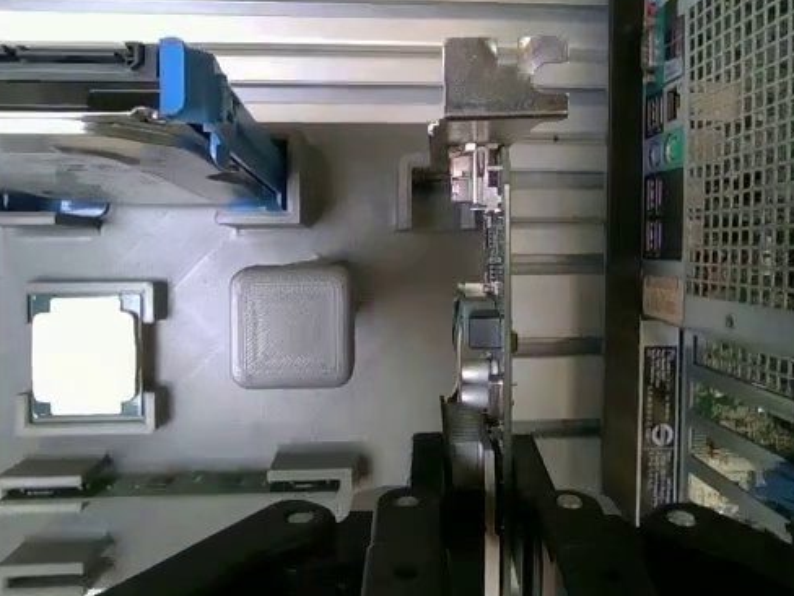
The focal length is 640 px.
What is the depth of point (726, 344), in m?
0.221
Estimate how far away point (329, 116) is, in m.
0.297
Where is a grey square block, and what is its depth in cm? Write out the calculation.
Position in the image: (290, 313)
Edge pixels: (231, 326), (352, 326)
Apparent size = 352 - 231 = 121 px
True size ≈ 2.8 cm
Depth = focal length * true size / apparent size = 640 * 2.8 / 121 = 14.8 cm
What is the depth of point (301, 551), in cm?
9.5
